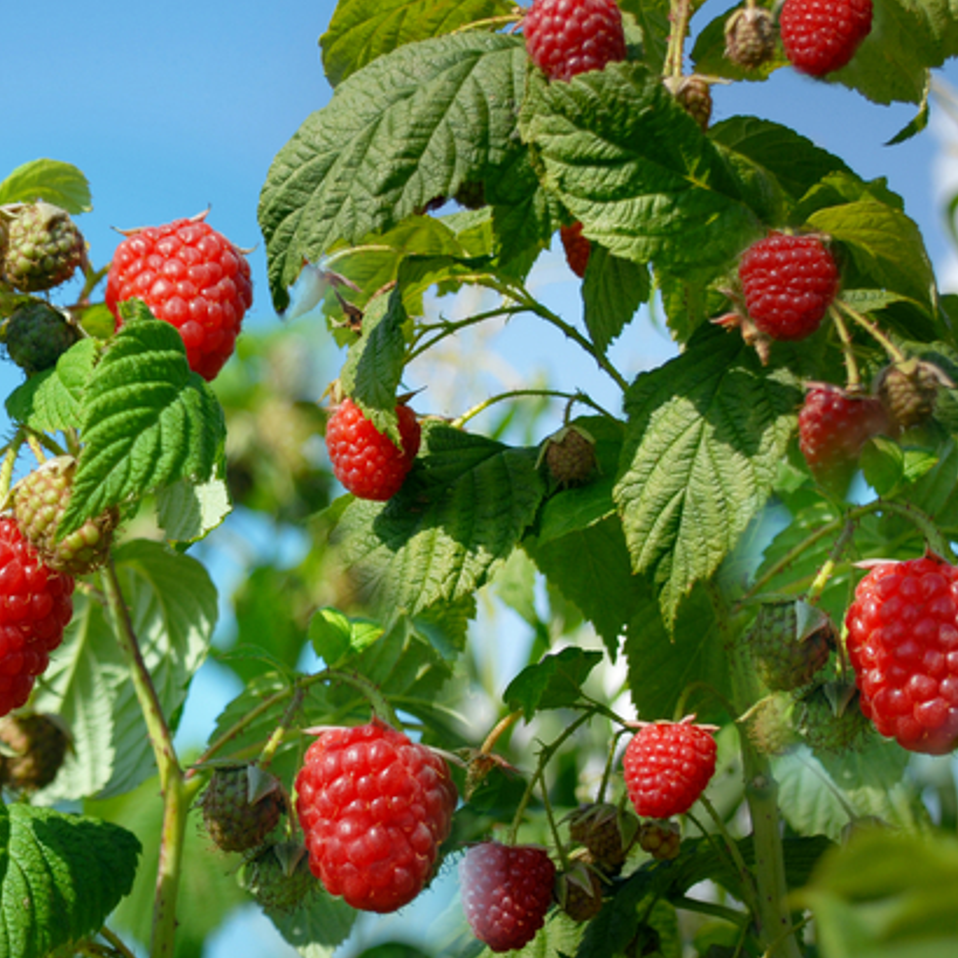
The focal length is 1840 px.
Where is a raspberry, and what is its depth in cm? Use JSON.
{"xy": [375, 814], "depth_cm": 24.8}
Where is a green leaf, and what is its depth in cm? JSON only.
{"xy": [699, 459], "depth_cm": 27.3}
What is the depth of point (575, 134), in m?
0.269
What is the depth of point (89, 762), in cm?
36.1
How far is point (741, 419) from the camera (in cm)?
27.5
